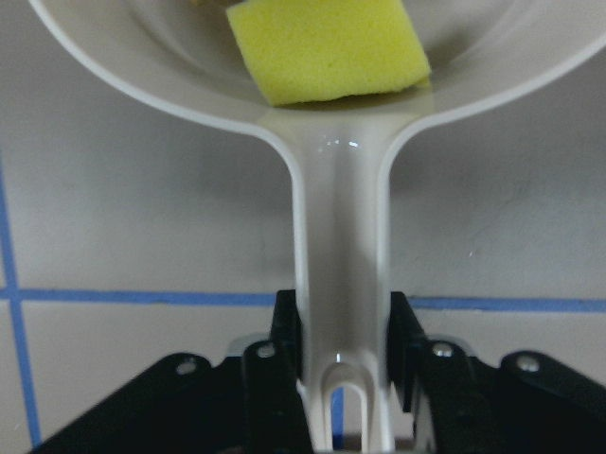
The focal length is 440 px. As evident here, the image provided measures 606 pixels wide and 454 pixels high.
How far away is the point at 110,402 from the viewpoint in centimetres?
9.1

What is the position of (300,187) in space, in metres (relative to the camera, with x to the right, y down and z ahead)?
(-0.002, -0.012, 0.141)

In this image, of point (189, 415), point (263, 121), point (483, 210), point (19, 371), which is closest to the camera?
point (189, 415)

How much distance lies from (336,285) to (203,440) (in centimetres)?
6.5

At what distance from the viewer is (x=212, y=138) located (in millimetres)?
300

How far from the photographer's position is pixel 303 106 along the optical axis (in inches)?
6.14

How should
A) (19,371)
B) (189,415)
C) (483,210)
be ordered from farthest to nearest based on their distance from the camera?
(19,371), (483,210), (189,415)

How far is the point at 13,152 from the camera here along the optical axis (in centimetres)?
31.2

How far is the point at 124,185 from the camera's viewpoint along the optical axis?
0.306 meters

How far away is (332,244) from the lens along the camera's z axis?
0.147m

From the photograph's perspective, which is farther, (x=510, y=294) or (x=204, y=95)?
(x=510, y=294)

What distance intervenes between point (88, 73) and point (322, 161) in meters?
0.228

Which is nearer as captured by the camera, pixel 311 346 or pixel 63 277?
pixel 311 346

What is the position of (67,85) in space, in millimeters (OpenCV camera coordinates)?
(-164, -96, 299)

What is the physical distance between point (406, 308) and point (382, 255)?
1.8cm

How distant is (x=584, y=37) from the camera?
129 millimetres

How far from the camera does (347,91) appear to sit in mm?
151

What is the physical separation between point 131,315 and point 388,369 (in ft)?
0.749

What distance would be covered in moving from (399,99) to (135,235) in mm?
222

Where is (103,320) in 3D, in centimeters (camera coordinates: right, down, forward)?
(-14.5, 6.7, 31.2)

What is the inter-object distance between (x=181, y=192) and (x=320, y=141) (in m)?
0.184

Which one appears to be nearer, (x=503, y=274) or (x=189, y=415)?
(x=189, y=415)

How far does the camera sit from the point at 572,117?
0.286 meters
